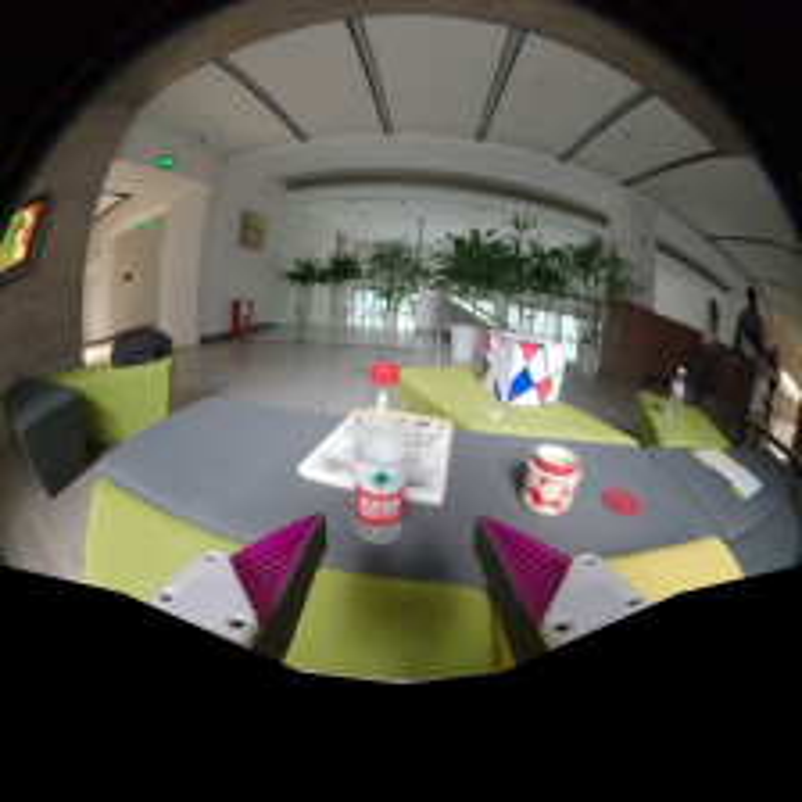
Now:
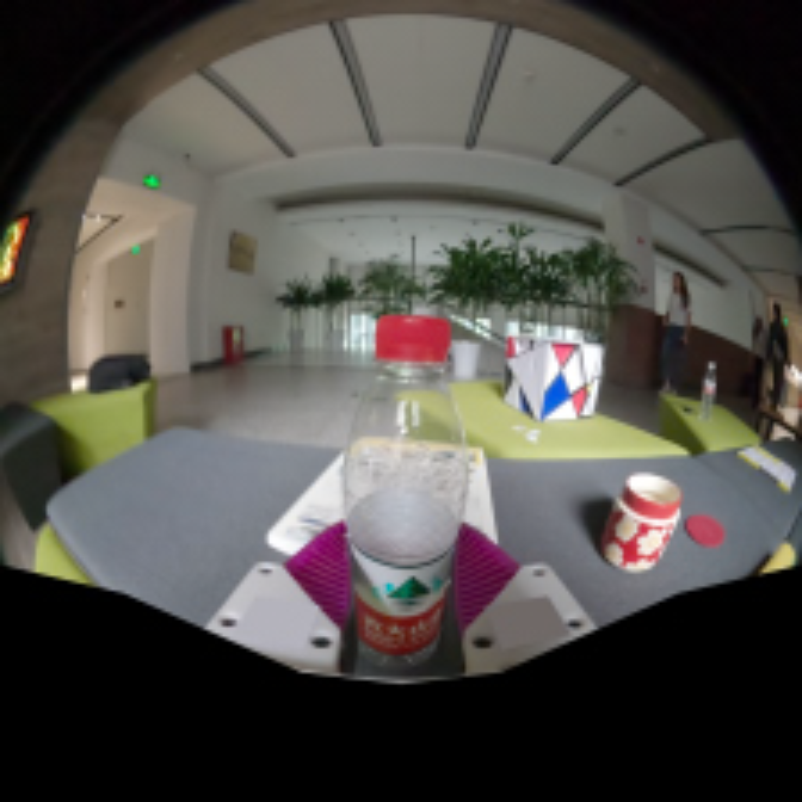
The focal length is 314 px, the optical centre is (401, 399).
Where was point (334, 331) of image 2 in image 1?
[339, 307]
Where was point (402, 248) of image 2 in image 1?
[410, 230]
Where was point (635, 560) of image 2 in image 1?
[539, 503]
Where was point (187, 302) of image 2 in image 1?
[199, 277]
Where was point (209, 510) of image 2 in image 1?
[253, 454]
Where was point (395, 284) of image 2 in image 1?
[401, 265]
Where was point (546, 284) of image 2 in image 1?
[545, 276]
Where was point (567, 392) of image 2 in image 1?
[531, 382]
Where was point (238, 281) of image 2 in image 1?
[248, 257]
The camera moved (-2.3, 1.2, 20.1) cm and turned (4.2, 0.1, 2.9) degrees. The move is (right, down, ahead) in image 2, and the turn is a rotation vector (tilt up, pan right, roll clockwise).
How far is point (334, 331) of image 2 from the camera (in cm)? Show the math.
Same point in image 1: (339, 307)
Lens distortion: small
Without the rotation = (339, 307) rotated by (-4.2, -0.1, -2.9) degrees = (336, 335)
Parallax in y = 335 − 331 = 4 px, too small to triangulate
Depth by eye ≈ 629.8 cm
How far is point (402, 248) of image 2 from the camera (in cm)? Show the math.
Same point in image 1: (410, 230)
Lens distortion: too large to triangulate
Depth by eye ≈ 708.2 cm
